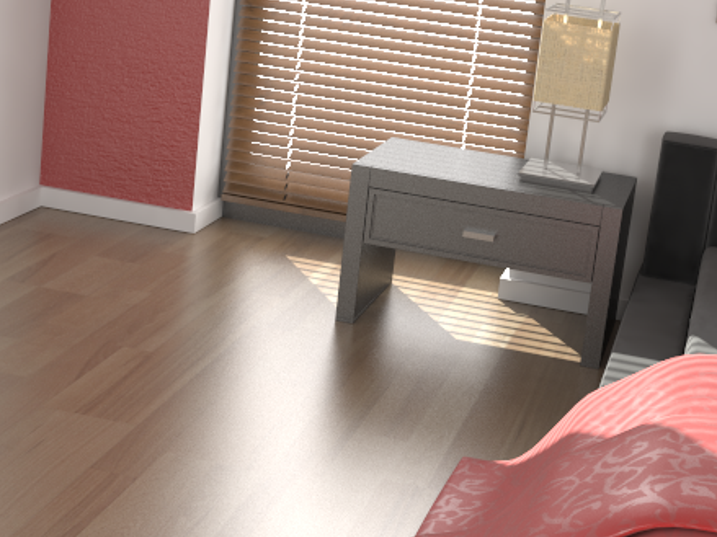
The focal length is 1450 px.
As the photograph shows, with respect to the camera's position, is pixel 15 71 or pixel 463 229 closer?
pixel 463 229

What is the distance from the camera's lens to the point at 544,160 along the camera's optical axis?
380 centimetres

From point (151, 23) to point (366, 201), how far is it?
3.44 ft

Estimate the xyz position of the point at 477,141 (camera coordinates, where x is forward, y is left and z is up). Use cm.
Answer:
(434, -36, 38)

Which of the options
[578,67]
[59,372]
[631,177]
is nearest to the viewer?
[59,372]

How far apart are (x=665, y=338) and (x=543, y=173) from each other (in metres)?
0.61

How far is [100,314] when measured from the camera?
3710 millimetres

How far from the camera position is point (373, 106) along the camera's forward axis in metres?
4.42

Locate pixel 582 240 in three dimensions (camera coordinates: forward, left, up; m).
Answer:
(3.60, -0.56, 0.07)

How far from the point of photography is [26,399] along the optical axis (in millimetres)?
3172

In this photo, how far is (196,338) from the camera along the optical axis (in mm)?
3608

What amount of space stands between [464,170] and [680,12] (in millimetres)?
731

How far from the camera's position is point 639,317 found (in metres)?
3.50

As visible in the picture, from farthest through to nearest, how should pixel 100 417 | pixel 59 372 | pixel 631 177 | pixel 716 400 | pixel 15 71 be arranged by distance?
pixel 15 71
pixel 631 177
pixel 59 372
pixel 100 417
pixel 716 400

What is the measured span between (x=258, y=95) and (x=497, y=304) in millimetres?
1024

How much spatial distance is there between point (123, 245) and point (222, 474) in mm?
1499

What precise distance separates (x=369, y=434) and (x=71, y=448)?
24.4 inches

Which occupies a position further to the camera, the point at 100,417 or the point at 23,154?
the point at 23,154

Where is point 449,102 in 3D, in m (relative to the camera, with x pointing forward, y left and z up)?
(4.33, -0.27, 0.50)

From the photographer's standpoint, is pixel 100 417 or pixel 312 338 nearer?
pixel 100 417

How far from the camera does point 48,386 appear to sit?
325 cm

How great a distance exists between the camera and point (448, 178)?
3662mm

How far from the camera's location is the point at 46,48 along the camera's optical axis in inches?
175
